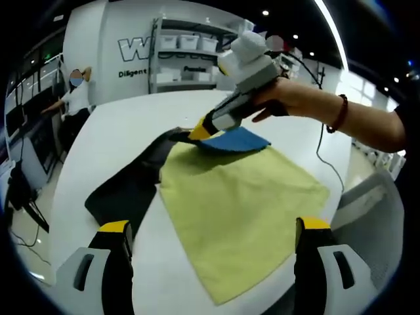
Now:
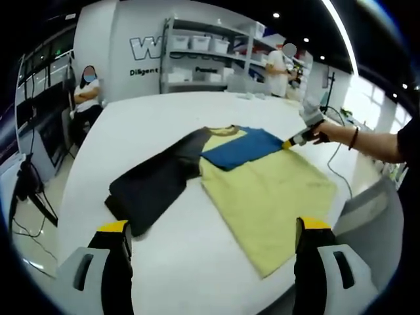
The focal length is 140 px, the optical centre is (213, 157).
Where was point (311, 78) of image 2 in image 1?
[300, 74]
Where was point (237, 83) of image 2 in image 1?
[226, 81]
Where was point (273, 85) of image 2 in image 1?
hidden
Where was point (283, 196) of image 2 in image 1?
[275, 193]
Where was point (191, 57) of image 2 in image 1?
[179, 56]
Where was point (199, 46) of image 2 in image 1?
[188, 46]
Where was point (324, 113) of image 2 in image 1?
hidden
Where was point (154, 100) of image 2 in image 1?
[142, 101]
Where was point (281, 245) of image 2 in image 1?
[275, 245]
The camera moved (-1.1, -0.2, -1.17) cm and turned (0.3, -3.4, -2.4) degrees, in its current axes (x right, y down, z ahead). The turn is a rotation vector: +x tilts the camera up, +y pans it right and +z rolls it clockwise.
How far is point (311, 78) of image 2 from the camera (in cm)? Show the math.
Match in image 1: (300, 74)
Lens distortion: too large to triangulate
Depth by eye ≈ 379.4 cm
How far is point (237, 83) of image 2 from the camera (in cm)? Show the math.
Match in image 1: (226, 81)
Lens distortion: too large to triangulate
Depth by eye ≈ 221.7 cm
